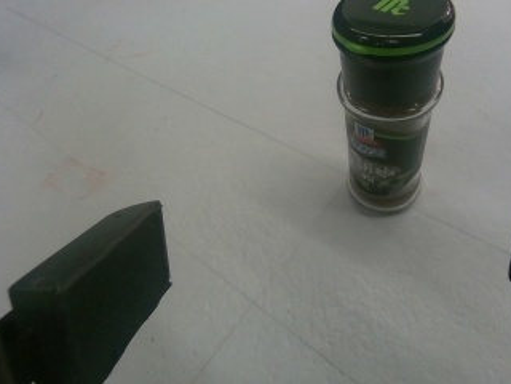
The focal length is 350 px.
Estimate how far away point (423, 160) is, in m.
0.212
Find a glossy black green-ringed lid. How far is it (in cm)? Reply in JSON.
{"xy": [387, 28], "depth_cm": 11.2}
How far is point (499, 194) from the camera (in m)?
0.192
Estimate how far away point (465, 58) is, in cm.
25.6
